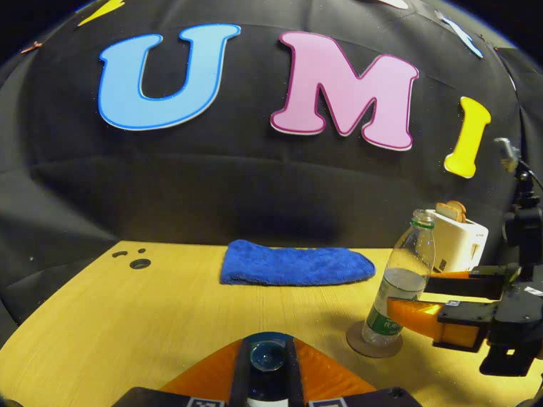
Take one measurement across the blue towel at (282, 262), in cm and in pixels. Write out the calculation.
Real size ≈ 33.7 cm
Endpoints: (223, 261), (373, 264)
Size in pixels = √((373 - 223)² + (264 - 261)²) = 150 px
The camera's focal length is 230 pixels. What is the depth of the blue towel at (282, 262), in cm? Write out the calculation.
Depth = focal length × real size / size in pixels = 230 × 33.7 / 150 = 51.7 cm
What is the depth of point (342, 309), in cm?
37.3
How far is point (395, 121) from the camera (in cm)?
41.4
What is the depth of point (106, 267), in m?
0.462
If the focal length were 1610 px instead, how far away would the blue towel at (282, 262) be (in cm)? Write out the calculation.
Depth = focal length × real size / size in pixels = 1610 × 33.7 / 150 = 361.7 cm
